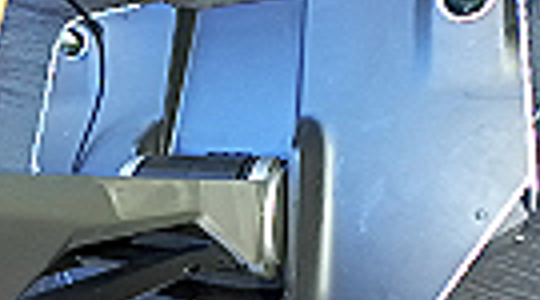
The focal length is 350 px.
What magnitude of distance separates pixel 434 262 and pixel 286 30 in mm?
349

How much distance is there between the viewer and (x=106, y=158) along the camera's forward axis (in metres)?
0.497

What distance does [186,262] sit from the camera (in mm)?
251

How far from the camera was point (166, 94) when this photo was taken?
49.4cm

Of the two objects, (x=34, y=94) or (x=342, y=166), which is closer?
(x=342, y=166)

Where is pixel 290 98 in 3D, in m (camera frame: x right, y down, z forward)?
(0.026, -0.069, 0.472)

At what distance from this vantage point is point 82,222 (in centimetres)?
15.3

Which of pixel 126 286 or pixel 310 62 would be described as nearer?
pixel 126 286

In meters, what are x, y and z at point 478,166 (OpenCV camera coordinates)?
(0.214, 0.017, 0.374)

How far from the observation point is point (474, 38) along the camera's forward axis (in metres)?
0.397

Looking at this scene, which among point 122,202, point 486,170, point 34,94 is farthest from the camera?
point 34,94

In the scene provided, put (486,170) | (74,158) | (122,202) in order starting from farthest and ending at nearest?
(74,158) → (486,170) → (122,202)

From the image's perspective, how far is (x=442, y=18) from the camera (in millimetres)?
409

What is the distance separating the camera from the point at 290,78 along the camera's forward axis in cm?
48.0

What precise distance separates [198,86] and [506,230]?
41.4cm

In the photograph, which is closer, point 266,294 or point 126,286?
point 126,286

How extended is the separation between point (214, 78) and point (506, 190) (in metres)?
0.379

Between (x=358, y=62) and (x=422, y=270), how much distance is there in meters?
0.242

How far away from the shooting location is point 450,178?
0.378 metres

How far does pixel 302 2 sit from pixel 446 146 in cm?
28.3

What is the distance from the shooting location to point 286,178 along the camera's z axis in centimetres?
37.6

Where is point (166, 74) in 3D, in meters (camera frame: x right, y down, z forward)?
(-0.151, -0.110, 0.499)

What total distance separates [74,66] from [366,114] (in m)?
0.456
